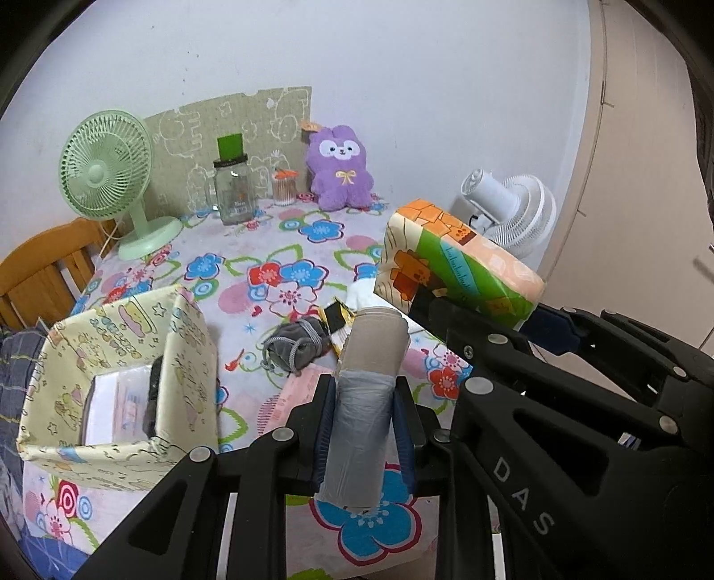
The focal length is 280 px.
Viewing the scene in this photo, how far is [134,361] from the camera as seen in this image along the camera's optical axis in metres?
0.219

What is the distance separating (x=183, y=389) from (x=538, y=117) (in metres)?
1.159

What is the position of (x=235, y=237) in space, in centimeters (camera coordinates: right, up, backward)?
(-23.3, 13.9, -46.2)

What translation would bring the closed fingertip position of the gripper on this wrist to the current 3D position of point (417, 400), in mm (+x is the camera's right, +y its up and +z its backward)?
(54, -48, -114)

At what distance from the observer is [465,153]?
0.686m

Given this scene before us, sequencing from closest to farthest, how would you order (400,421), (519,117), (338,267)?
(400,421)
(338,267)
(519,117)

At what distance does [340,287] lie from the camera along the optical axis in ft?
1.180

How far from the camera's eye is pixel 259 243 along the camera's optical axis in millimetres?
443

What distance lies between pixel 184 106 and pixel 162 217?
0.287 metres

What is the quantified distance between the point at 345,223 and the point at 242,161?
0.240 meters

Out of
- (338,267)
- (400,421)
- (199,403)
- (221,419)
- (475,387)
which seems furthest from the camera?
(338,267)

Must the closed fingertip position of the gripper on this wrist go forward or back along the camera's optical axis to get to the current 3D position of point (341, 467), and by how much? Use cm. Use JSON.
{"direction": "back", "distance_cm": 3.2}

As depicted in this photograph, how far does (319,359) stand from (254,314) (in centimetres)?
10.7

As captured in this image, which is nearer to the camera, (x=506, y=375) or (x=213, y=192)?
(x=506, y=375)

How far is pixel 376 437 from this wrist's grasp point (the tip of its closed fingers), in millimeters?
32

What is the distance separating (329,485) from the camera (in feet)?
0.316

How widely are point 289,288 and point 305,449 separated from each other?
0.996 feet

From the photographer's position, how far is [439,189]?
2.478ft

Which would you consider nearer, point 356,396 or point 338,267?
point 356,396

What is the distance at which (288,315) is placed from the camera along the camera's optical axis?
0.318 metres

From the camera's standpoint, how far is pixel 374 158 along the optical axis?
0.636 meters

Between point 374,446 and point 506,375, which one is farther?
point 374,446

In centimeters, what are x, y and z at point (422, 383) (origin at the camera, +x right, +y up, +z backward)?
(6.2, -7.0, -25.8)

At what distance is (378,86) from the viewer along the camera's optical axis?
19.69 inches

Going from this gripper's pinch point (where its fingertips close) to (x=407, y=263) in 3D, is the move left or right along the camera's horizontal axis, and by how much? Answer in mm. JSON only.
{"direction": "right", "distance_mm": 21}

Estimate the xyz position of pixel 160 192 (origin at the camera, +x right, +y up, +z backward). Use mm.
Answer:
(-492, 294, -498)

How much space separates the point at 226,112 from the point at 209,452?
670mm
